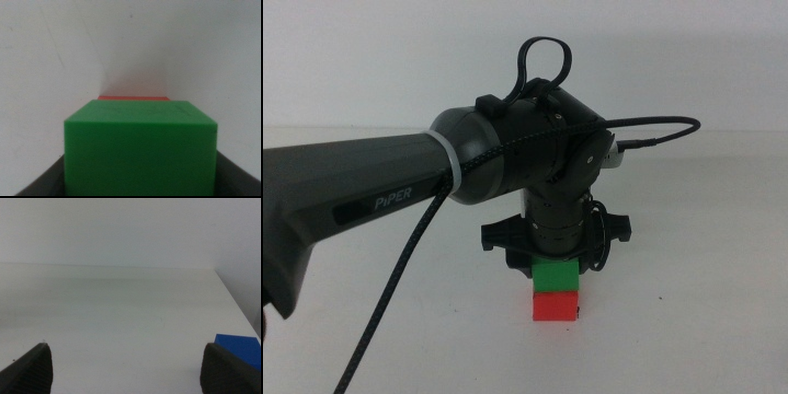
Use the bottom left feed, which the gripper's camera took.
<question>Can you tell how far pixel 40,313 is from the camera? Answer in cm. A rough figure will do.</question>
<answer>Relative to the camera, pixel 40,313 sits at a depth of 44 centimeters.</answer>
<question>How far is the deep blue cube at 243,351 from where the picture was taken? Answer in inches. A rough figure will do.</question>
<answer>Measured from the camera, the deep blue cube at 243,351 is 11 inches away.</answer>
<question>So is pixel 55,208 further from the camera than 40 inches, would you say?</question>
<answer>no</answer>
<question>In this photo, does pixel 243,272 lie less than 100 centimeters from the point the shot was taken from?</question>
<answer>yes</answer>
